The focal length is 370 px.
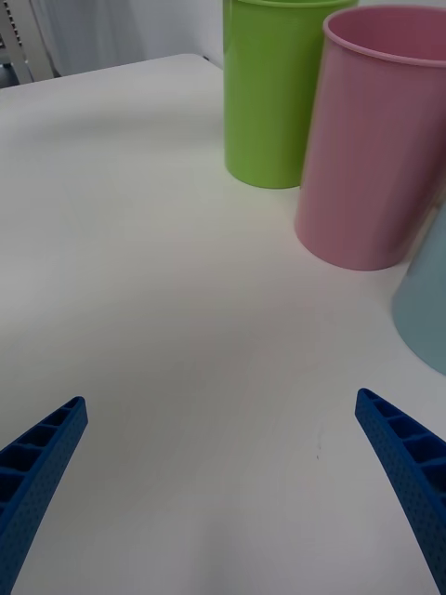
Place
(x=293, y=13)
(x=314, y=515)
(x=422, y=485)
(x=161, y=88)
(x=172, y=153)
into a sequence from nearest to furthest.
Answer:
1. (x=422, y=485)
2. (x=314, y=515)
3. (x=293, y=13)
4. (x=172, y=153)
5. (x=161, y=88)

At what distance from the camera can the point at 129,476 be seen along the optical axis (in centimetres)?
28.2

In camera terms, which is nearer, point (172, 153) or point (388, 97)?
point (388, 97)

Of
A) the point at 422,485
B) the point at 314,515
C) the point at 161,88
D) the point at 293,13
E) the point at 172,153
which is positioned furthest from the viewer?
the point at 161,88

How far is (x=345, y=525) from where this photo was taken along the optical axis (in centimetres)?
26.0

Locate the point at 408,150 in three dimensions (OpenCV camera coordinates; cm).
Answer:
(16.1, -12.8, 30.8)

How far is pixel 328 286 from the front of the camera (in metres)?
0.412

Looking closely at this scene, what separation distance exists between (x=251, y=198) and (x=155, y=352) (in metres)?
0.278

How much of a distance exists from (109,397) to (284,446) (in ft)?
0.514

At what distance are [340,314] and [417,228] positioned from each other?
0.130 metres

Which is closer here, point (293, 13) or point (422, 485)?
point (422, 485)

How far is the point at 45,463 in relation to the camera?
0.119 metres

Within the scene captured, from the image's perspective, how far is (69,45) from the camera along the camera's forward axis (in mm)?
1610

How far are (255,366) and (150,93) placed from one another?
0.663m

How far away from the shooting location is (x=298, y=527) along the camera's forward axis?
0.851 ft

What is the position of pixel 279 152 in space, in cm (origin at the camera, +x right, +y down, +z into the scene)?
(8.1, -19.8, 49.0)

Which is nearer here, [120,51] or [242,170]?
[242,170]

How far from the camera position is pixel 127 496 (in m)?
0.273

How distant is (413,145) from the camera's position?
304 mm

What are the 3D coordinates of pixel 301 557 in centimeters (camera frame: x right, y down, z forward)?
(5.7, 17.7, 24.8)

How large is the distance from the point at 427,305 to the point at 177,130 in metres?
0.520

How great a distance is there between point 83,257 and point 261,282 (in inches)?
8.39

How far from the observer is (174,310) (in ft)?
1.269
